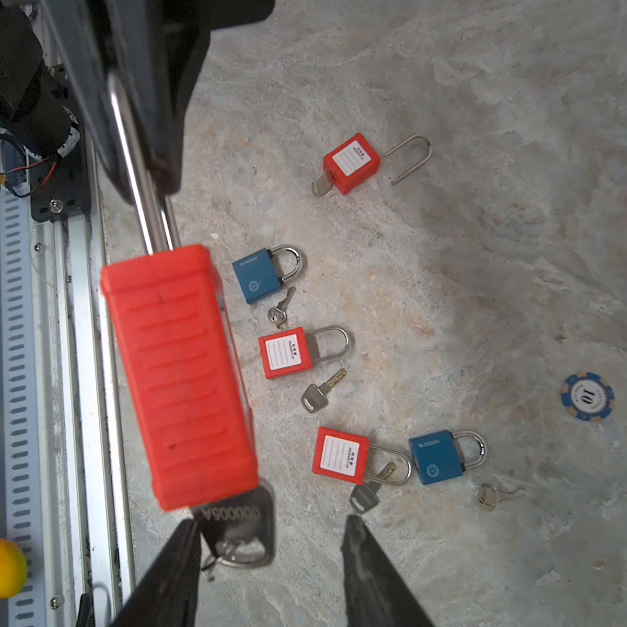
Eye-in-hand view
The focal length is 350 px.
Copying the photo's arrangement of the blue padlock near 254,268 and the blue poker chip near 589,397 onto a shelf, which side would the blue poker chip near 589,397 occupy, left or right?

right

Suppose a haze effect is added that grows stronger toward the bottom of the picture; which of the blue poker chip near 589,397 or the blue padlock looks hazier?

the blue poker chip

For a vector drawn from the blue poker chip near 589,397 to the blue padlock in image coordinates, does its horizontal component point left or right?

left

